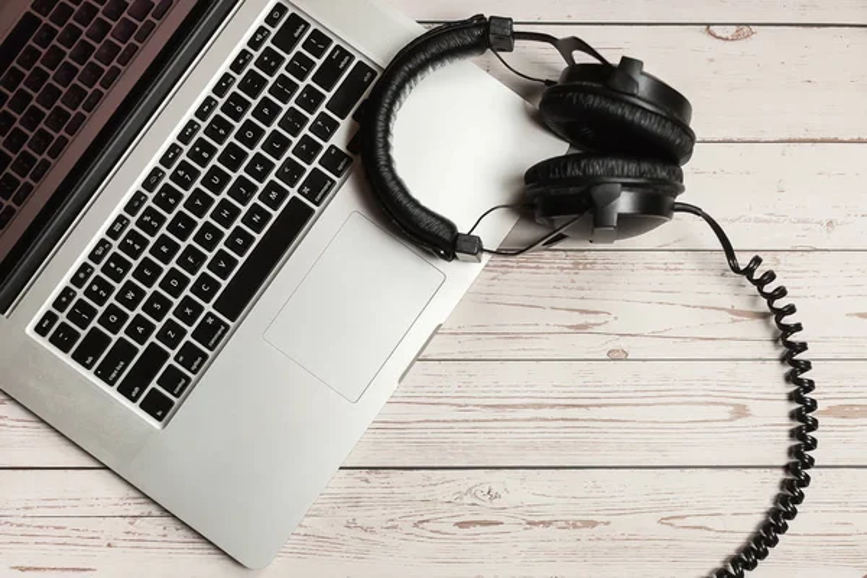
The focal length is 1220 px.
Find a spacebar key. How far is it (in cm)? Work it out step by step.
Position in the image: (263, 260)
Edges: (223, 315), (305, 203)
Span in the image = sqrt((305 - 223)**2 + (315 - 203)**2) = 139 px
True span ~ 9.1 cm
Distance = focal length * true span / span in the image = 1220 * 9.1 / 139 = 79.9 cm
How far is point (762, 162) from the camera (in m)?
0.85
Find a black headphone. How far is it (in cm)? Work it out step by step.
Position in the image: (574, 111)
Edges: (363, 126), (689, 149)
Span in the image = sqrt((689 - 363)**2 + (149 - 126)**2) = 327 px
True span ~ 20.6 cm
Distance = focal length * true span / span in the image = 1220 * 20.6 / 327 = 76.9 cm
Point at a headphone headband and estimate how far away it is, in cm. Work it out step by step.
Position in the image: (383, 124)
Edges: (409, 237), (426, 32)
Span in the image = sqrt((426 - 409)**2 + (237 - 32)**2) = 206 px
True span ~ 13.1 cm
Distance = focal length * true span / span in the image = 1220 * 13.1 / 206 = 77.6 cm
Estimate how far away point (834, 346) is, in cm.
84.5
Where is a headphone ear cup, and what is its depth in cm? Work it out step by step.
Position in the image: (598, 171)
Edges: (525, 174), (681, 169)
Span in the image = sqrt((681 - 525)**2 + (174 - 169)**2) = 156 px
True span ~ 9.7 cm
Distance = focal length * true span / span in the image = 1220 * 9.7 / 156 = 75.9 cm
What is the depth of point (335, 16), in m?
0.81
